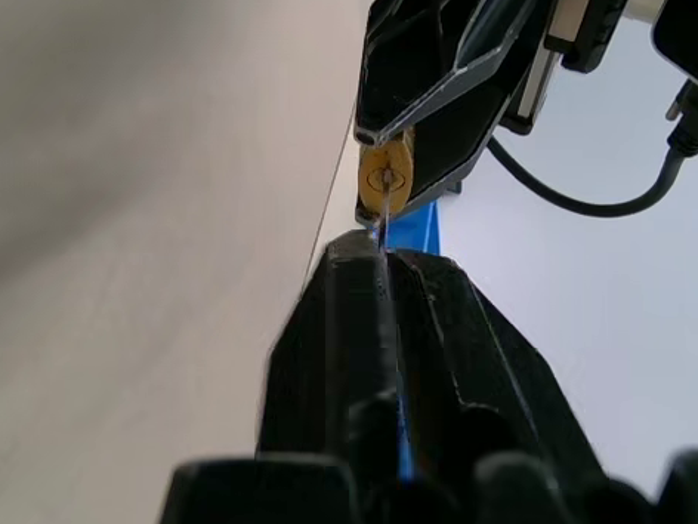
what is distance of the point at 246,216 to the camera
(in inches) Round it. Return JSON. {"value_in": 12}
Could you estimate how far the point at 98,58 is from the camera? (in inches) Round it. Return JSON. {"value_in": 7}
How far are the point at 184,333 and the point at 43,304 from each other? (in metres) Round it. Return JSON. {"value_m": 0.09}
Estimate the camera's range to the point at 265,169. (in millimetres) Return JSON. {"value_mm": 332}
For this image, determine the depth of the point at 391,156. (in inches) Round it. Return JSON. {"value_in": 4}
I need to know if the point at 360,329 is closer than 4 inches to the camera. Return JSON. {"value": true}
